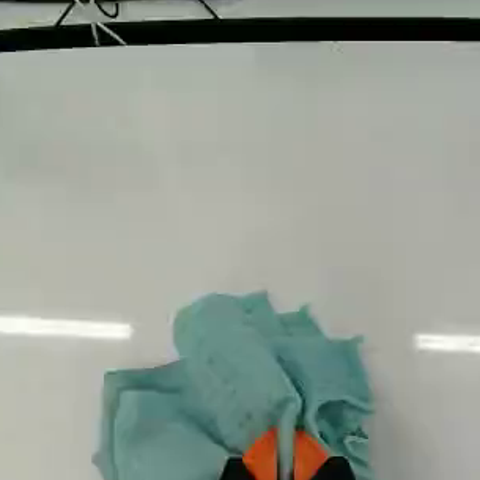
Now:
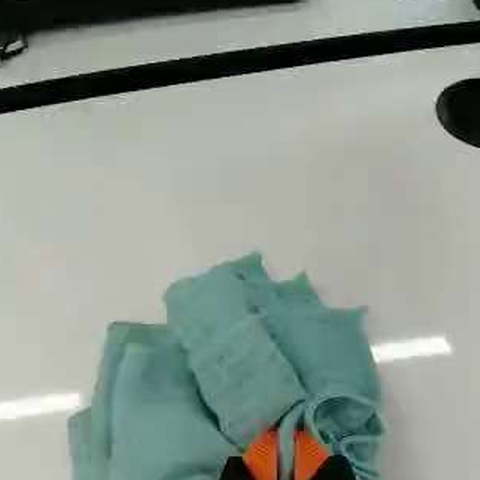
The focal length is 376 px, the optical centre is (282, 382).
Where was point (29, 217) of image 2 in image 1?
[265, 144]
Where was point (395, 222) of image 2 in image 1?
out of view
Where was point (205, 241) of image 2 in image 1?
[420, 190]
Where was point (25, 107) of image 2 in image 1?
[256, 40]
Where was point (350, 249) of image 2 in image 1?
out of view
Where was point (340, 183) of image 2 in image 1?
out of view
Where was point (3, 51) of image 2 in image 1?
out of view
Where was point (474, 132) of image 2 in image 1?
out of view
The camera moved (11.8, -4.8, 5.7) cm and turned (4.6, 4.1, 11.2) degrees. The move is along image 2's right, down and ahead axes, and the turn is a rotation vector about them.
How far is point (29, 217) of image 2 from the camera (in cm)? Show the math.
Same point in image 1: (265, 144)
Lens distortion: small
Without the rotation = (265, 144) rotated by (-4.6, -4.1, -11.2) degrees = (198, 192)
Parallax in x = 198 - 29 = 169 px
Pixels from centre = 198 - 282 = -84 px
Depth = (focal length · move right - pixels from centre · move ahead) / parallax = (376 · 11.8 - (-84) · 5.7) / 169 = (4436.8 - (-478.8)) / 169 = 4915.6 / 169 = 29.1 cm
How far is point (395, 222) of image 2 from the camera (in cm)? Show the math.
Same point in image 1: out of view, so can't triangulate
Depth by eye ≈ 27.7 cm
